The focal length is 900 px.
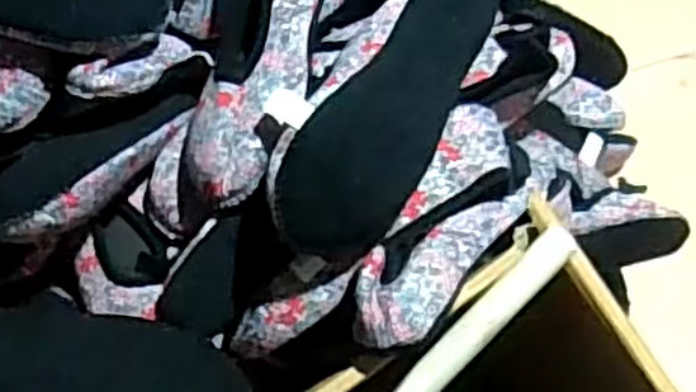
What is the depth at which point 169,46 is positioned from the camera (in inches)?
27.55

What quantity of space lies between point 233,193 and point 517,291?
0.210m

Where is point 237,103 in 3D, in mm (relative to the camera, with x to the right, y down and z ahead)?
(-82, -68, 653)

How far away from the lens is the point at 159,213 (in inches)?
27.02

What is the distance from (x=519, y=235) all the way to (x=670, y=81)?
1.938ft

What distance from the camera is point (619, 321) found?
640mm

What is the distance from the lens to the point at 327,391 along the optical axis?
0.615 metres

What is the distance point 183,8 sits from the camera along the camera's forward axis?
0.710m

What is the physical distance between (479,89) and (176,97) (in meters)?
0.249

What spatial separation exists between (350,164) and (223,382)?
0.175 m

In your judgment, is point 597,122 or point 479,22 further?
point 597,122

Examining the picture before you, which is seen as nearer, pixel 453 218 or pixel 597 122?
pixel 453 218

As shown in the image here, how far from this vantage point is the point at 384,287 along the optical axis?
0.620 metres

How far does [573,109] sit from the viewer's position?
941 mm

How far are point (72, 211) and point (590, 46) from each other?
640mm

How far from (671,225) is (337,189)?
345 millimetres

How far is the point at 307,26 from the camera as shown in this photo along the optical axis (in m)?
0.675

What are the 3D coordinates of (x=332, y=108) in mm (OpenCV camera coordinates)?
(-12, -60, 616)

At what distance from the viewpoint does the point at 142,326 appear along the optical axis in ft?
2.122

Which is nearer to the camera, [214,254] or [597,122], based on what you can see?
[214,254]

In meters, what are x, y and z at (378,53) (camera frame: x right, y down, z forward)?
(0.021, -0.102, 0.646)
